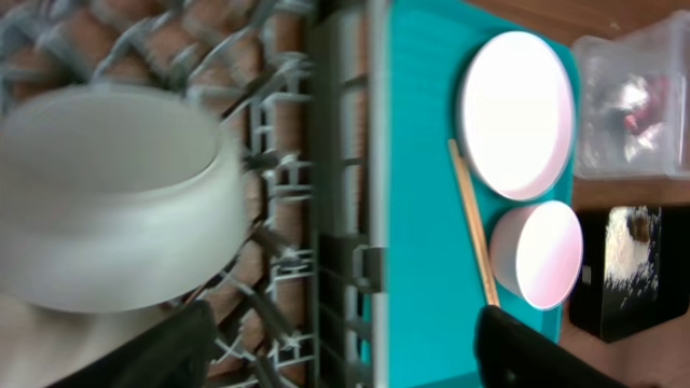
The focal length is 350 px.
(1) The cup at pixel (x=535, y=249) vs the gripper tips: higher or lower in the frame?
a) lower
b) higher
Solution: b)
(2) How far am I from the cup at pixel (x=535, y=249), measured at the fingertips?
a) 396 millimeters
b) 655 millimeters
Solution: a)
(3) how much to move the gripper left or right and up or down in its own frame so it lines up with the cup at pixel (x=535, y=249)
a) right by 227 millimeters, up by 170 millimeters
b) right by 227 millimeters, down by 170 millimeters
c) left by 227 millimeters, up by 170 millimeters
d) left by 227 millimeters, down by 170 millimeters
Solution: b)
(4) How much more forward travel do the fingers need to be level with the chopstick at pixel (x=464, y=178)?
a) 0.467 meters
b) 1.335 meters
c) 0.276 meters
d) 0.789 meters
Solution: c)
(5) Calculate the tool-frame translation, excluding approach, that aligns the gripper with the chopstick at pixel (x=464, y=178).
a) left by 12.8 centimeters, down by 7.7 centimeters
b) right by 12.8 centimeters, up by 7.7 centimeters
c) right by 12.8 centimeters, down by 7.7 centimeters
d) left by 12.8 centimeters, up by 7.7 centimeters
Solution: c)
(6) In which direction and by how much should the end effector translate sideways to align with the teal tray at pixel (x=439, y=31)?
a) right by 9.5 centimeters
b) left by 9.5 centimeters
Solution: a)
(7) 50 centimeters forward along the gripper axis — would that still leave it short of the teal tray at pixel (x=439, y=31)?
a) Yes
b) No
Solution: b)
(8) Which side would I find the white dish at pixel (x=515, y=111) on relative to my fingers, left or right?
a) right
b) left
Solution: a)
